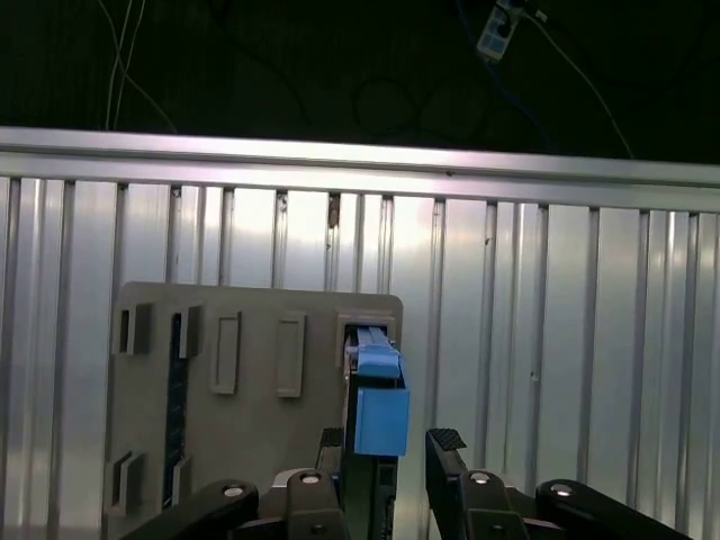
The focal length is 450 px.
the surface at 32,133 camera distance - 13.0 in
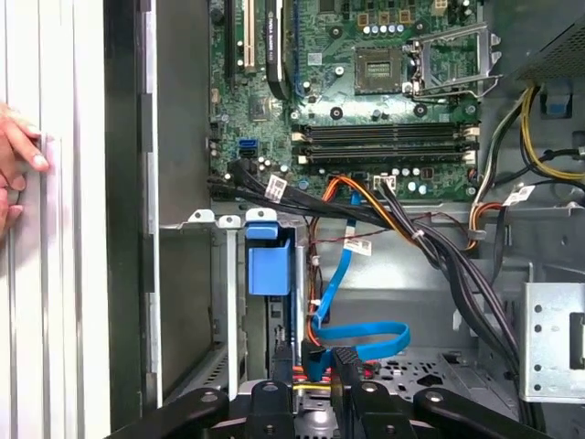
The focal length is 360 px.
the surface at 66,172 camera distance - 15.4 in
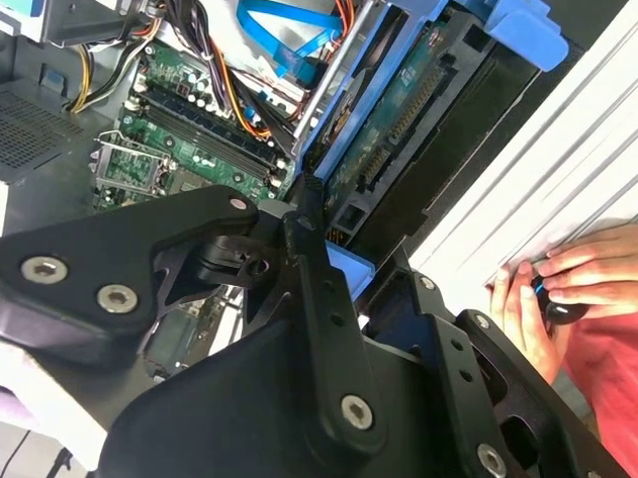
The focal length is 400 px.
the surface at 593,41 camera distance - 7.6 in
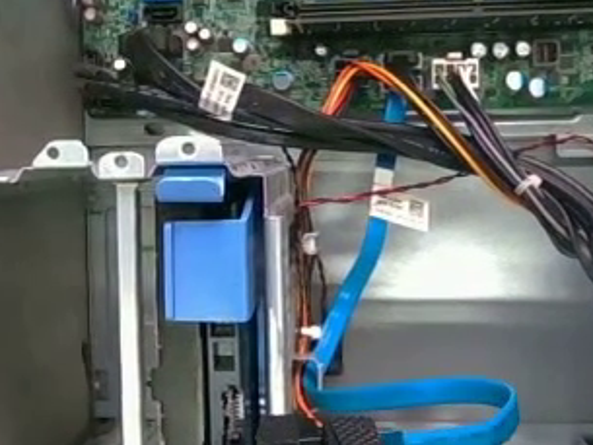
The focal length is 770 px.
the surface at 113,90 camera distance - 11.5 in
